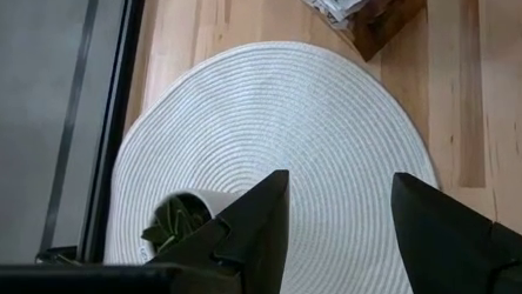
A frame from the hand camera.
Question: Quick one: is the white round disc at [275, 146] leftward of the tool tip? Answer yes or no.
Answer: Yes.

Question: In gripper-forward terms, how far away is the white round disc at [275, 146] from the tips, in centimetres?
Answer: Roughly 25.7 cm.

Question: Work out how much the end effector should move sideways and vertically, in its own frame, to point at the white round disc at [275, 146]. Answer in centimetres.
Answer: 4.8 cm to the left, then 9.5 cm down.

